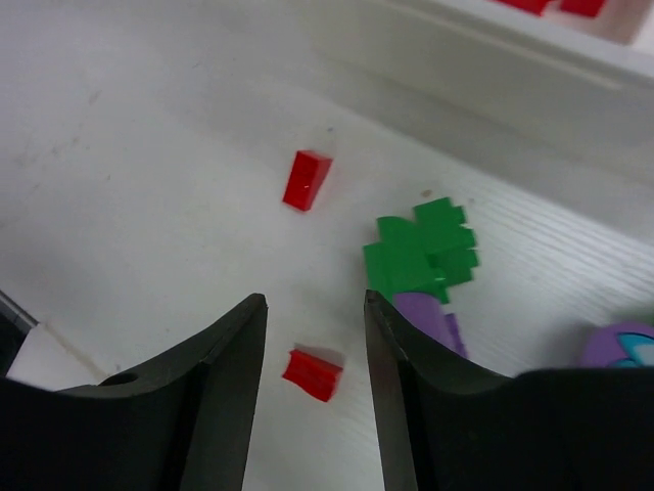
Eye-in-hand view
point [610, 195] depth from viewpoint - 20 cm.
larger camera distance point [258, 358] or point [530, 314] - Point [530, 314].
point [433, 78]/point [568, 47] farther from lens - Point [433, 78].
